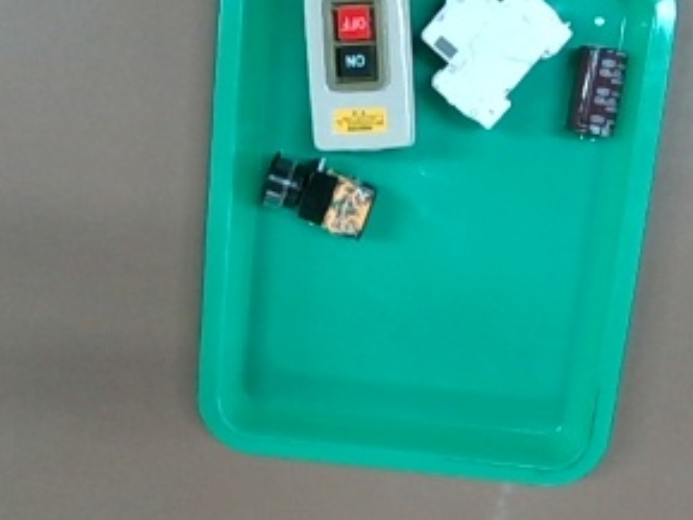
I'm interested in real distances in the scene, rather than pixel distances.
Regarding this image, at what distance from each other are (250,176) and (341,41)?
105 mm

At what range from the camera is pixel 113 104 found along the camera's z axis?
0.588 meters

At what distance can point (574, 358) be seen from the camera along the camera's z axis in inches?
23.42

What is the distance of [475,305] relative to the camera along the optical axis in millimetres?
596

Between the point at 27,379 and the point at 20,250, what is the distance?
0.089 metres

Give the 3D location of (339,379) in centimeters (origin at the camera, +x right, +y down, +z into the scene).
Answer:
(-0.4, 7.9, 61.5)

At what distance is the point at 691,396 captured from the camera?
597mm

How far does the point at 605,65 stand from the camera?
533 millimetres

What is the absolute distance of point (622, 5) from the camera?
0.545 meters

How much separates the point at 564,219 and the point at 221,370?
23.7 centimetres

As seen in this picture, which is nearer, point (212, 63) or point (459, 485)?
point (212, 63)

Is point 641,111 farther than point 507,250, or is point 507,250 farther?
point 507,250

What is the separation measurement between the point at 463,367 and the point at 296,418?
0.378 ft

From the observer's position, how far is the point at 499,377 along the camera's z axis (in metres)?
0.604

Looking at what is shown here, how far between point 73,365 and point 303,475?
17.1cm

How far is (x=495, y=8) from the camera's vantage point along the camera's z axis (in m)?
0.526

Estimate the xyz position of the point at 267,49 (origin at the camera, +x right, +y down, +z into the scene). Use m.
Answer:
(-0.047, -0.127, 0.565)

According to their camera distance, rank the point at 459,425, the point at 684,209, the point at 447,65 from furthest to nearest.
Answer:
the point at 459,425, the point at 684,209, the point at 447,65

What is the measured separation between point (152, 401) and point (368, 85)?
10.31 inches

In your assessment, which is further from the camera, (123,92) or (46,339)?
(46,339)

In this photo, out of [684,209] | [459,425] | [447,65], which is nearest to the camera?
[447,65]

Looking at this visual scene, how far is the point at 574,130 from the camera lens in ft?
1.794

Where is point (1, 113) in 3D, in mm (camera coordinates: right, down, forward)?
(-216, -92, 596)
